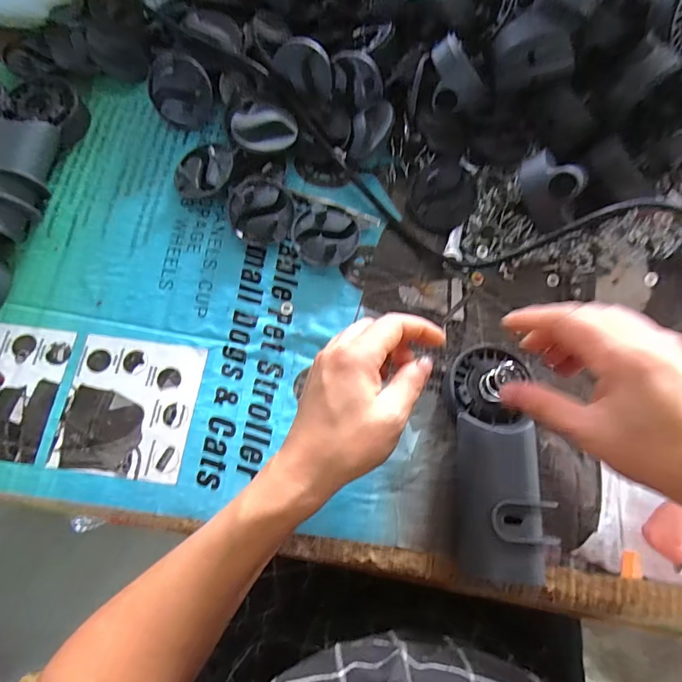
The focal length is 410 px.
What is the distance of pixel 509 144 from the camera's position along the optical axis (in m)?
0.388

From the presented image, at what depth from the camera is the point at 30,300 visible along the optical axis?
1.135 feet

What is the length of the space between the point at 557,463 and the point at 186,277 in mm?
335

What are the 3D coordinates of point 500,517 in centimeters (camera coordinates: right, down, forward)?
(10.4, 11.5, 26.9)

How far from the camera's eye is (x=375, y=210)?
0.368m

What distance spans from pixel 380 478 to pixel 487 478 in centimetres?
7.6

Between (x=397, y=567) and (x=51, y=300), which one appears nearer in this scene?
(x=397, y=567)

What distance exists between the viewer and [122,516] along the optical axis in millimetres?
300

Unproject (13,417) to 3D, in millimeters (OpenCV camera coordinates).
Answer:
(-251, 59, 317)

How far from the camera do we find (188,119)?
15.30 inches

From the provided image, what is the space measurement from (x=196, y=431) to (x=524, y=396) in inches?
9.19

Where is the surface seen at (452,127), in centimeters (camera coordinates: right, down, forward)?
(9.8, -18.8, 36.5)

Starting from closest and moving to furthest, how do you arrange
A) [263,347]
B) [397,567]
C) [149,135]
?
[397,567] < [263,347] < [149,135]

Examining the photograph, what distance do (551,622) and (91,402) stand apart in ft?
1.463

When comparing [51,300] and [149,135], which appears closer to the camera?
[51,300]

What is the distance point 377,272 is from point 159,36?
30.0 centimetres

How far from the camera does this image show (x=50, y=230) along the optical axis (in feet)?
1.189

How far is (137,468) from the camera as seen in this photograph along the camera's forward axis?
0.309 meters

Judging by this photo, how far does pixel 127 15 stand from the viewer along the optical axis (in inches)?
15.91

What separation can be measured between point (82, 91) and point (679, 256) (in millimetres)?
561

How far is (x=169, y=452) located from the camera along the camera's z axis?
1.025 ft

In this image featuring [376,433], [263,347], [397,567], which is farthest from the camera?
[263,347]
